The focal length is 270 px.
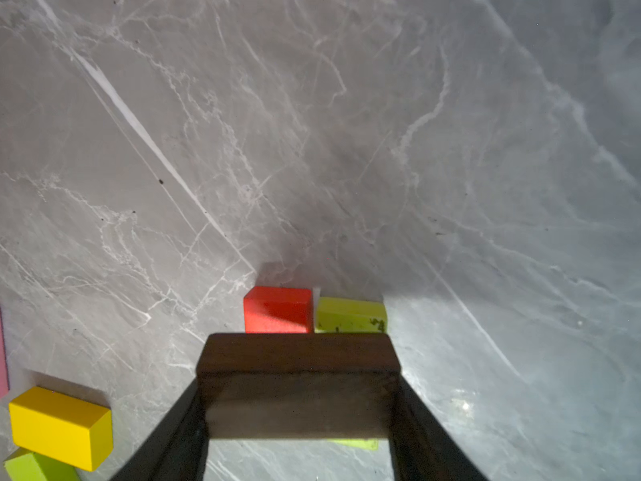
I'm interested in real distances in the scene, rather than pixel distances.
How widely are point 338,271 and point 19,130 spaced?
18.7cm

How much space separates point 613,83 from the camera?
0.333 ft

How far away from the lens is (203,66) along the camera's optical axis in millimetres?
116

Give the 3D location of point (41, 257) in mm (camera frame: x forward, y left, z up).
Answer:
(148, 166, -10)

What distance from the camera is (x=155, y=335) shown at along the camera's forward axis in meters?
0.148

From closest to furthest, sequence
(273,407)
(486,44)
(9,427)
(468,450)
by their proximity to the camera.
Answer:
(273,407) < (486,44) < (468,450) < (9,427)

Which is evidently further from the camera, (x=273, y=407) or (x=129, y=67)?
(x=129, y=67)

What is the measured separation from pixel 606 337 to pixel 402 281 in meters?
0.081

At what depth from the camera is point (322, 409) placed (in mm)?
83

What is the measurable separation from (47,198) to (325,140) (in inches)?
6.24

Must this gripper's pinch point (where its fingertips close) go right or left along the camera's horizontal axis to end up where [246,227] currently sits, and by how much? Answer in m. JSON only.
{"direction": "left", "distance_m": 0.028}

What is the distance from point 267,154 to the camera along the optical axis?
12.0 centimetres

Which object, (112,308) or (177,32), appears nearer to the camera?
(177,32)

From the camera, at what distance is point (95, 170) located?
0.133 meters

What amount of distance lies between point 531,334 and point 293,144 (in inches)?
4.99

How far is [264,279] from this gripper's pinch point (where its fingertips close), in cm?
5.1

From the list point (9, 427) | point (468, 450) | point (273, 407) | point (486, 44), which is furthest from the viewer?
point (9, 427)

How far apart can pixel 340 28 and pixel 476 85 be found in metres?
0.057

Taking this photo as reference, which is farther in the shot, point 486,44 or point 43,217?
point 43,217

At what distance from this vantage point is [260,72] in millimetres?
114

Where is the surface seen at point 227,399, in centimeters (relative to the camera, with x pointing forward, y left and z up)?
(7.9, 2.8, -4.4)

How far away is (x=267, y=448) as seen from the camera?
0.152m

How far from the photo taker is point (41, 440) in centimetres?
15.6

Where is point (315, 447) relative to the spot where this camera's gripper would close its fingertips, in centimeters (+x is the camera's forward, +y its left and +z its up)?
(5.2, -0.5, -5.6)

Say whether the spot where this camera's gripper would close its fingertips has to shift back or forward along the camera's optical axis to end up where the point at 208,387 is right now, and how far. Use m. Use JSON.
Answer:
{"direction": "back", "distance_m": 0.018}

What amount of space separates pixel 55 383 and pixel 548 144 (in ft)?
0.960

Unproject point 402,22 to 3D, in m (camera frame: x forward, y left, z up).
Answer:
(0.105, -0.031, 0.079)
